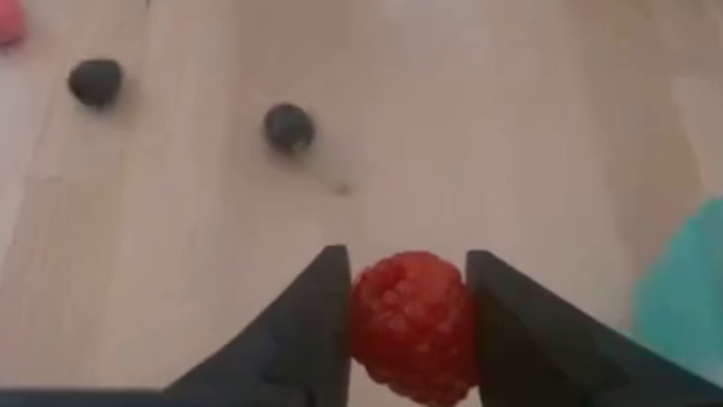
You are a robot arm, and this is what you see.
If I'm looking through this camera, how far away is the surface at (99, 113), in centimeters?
around 28.7cm

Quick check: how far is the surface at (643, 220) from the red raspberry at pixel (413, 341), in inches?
around 8.9in

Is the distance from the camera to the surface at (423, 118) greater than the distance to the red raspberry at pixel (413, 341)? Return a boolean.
true

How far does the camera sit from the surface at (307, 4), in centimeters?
around 32.2cm

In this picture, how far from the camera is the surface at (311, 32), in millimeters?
around 314mm

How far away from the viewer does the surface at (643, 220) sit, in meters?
around 0.278m

